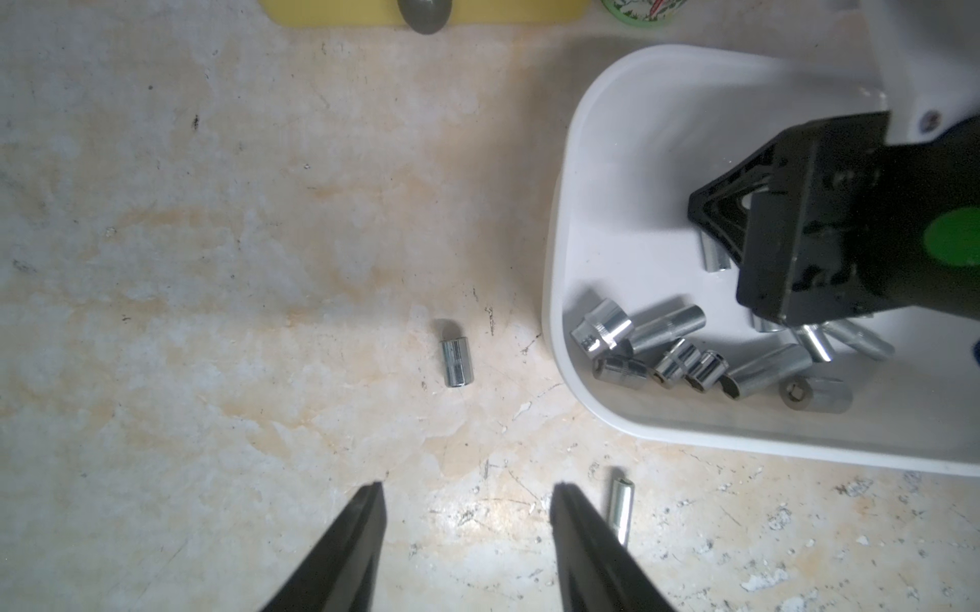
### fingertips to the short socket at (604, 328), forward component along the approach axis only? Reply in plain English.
In the gripper's forward direction, the gap from the tips to the short socket at (604, 328) measures 4.0 inches.

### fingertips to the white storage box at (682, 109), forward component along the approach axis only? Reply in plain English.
In the gripper's forward direction, the gap from the tips to the white storage box measures 5.6 inches.

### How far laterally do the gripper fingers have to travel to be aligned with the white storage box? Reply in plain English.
Compared with the fingertips, the white storage box sits off to the side by 4.3 inches to the right.

